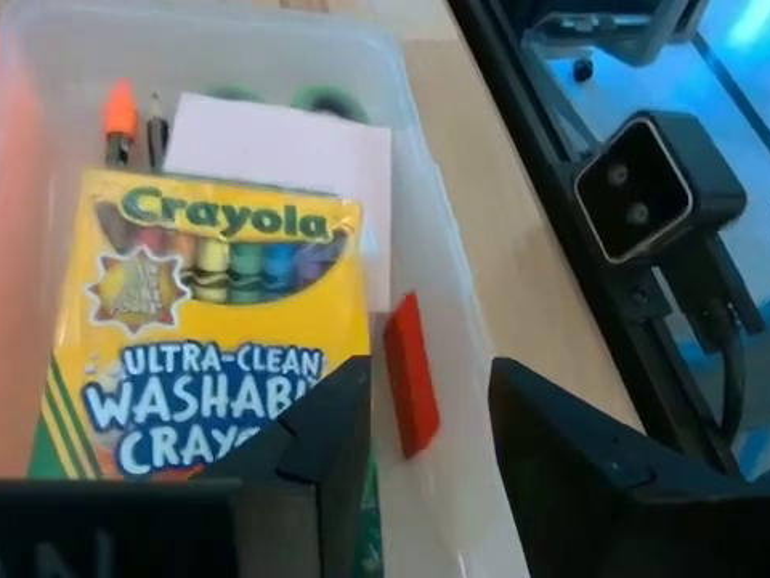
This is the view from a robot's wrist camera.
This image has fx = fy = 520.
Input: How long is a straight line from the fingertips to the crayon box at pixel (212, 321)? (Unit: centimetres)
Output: 5.3 cm
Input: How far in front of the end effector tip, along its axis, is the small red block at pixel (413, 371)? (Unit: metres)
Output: 0.043 m
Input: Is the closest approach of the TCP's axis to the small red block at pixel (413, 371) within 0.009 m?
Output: No
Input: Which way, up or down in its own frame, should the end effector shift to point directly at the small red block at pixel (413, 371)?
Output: Down
